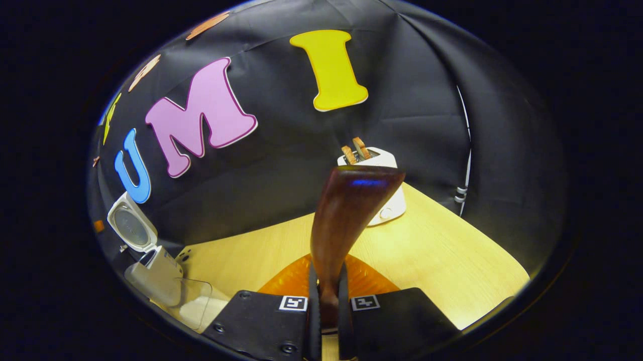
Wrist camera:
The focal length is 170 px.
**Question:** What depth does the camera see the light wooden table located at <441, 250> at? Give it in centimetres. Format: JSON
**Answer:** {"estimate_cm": 20.6}

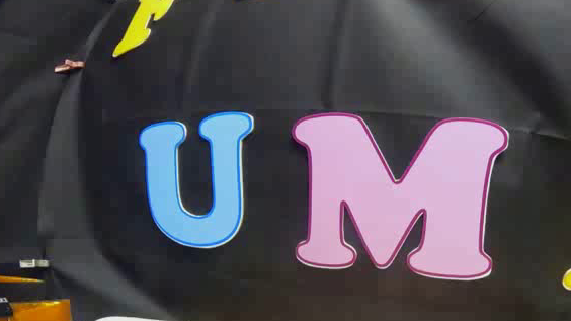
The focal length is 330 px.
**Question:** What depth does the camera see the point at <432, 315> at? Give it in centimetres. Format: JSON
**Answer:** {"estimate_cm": 48.1}

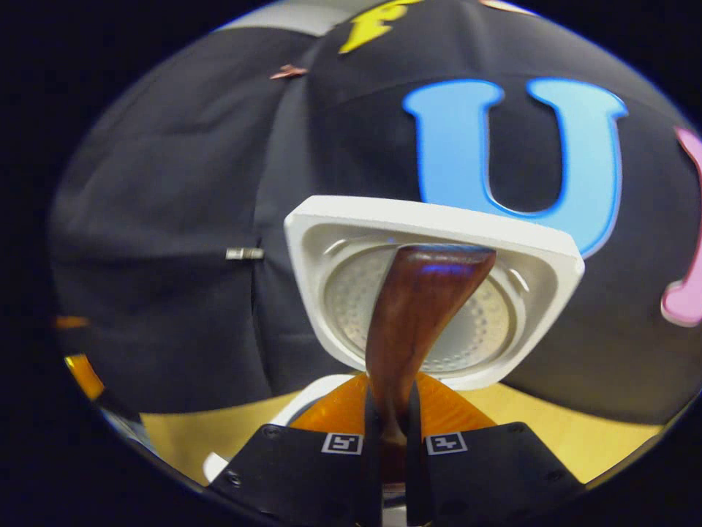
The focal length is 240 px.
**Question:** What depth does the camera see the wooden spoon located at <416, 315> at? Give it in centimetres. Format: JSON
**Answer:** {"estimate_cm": 7.0}

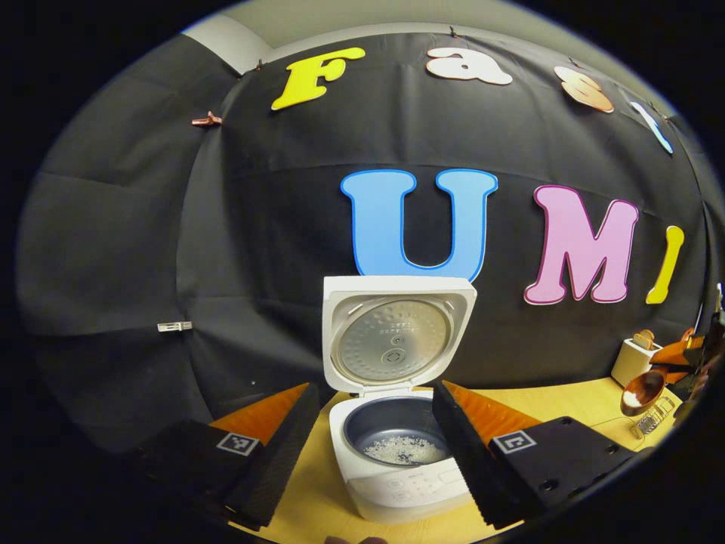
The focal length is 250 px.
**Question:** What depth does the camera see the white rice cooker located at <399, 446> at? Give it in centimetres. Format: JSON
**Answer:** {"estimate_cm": 34.6}

